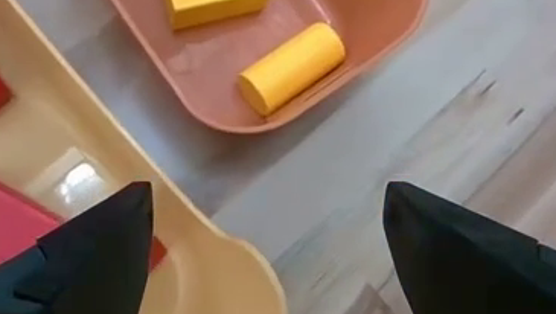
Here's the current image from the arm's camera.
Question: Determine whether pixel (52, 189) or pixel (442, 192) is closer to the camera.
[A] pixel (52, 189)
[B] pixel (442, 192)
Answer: [A] pixel (52, 189)

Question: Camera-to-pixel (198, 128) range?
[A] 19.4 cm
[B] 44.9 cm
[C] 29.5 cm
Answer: [C] 29.5 cm

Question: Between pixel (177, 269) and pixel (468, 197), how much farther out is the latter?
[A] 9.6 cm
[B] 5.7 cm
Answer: [B] 5.7 cm

